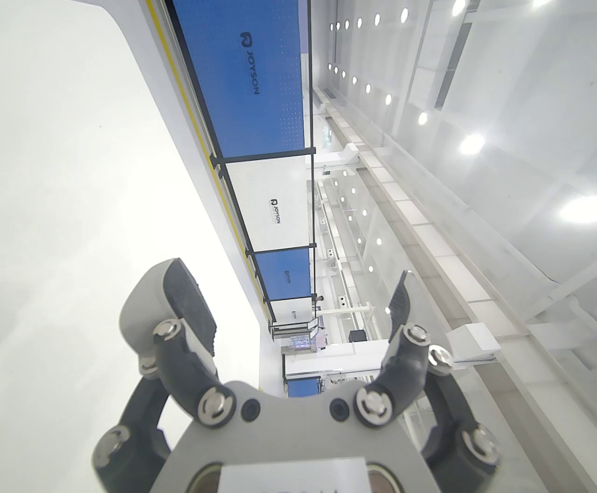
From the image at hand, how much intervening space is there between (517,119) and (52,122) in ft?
12.863

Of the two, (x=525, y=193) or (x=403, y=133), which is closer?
(x=525, y=193)

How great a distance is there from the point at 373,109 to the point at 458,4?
2.246 metres

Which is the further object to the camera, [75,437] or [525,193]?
[525,193]

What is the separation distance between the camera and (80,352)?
18.3 centimetres

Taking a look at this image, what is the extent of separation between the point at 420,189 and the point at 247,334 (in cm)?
439.1

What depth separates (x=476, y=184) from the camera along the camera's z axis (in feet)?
9.749

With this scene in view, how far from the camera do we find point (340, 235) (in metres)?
5.995

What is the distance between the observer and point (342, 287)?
17.081 ft

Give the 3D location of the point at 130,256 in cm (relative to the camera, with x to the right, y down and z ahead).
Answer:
(-18.7, 0.7, 24.0)

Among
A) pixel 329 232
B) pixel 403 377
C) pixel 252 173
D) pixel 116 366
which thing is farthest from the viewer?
pixel 329 232

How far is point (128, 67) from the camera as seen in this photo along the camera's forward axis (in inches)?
9.78

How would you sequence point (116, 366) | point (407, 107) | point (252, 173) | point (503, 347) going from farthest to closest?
point (407, 107) → point (503, 347) → point (252, 173) → point (116, 366)

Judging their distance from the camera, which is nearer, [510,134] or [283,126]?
[283,126]

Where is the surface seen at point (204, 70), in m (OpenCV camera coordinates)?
(-0.601, -1.229, 1.415)

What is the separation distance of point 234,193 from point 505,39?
3.681 m

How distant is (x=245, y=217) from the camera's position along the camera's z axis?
2206 millimetres

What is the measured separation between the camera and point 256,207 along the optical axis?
7.028 feet

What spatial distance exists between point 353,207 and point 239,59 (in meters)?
5.005

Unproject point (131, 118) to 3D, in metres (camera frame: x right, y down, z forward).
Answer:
(-0.192, -0.157, 0.247)

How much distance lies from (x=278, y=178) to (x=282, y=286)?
1492 mm

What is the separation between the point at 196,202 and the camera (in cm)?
40.8

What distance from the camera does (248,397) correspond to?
6.1cm
